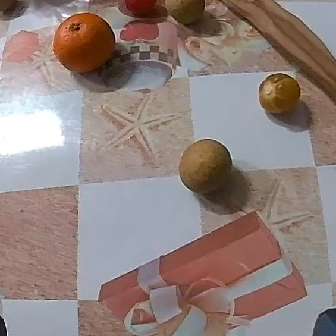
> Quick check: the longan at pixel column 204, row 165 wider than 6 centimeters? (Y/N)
N
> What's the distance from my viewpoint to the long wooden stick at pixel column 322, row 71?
18.9 centimeters
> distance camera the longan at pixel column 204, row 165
17.3 centimeters
